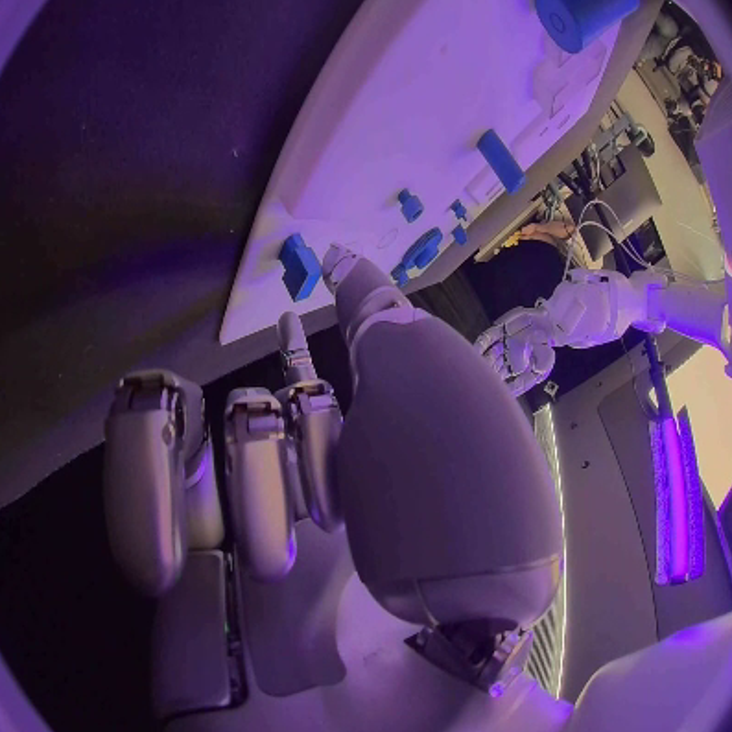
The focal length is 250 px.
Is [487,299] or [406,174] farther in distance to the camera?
[487,299]

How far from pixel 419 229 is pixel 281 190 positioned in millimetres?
193

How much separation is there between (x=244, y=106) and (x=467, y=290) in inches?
99.48

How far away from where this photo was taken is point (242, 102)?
0.195ft

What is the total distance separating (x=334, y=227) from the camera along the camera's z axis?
14.9 centimetres

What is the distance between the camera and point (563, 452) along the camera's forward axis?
5.634ft

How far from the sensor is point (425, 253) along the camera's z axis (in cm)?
29.4

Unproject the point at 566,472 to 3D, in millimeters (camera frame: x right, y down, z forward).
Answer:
(1606, 682, 1533)

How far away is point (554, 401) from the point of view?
7.460 ft

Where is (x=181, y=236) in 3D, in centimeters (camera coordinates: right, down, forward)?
(-8.0, -4.5, 8.4)

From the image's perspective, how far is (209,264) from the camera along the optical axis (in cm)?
11.0

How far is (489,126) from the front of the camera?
12.3cm

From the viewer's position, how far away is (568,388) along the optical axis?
2.184 metres

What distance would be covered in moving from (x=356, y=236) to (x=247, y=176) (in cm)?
10.3

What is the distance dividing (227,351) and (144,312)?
0.107m

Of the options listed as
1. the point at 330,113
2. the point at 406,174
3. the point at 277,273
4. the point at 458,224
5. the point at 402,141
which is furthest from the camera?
the point at 458,224

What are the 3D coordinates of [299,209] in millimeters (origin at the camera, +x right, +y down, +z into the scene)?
(-28, -54, 97)

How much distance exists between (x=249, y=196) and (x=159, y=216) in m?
0.041

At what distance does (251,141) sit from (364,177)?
0.053 metres

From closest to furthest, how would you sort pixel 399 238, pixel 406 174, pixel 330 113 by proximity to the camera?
1. pixel 330 113
2. pixel 406 174
3. pixel 399 238

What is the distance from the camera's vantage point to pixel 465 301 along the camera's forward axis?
7.136 feet

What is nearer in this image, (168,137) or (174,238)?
(168,137)

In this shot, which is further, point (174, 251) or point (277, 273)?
point (277, 273)
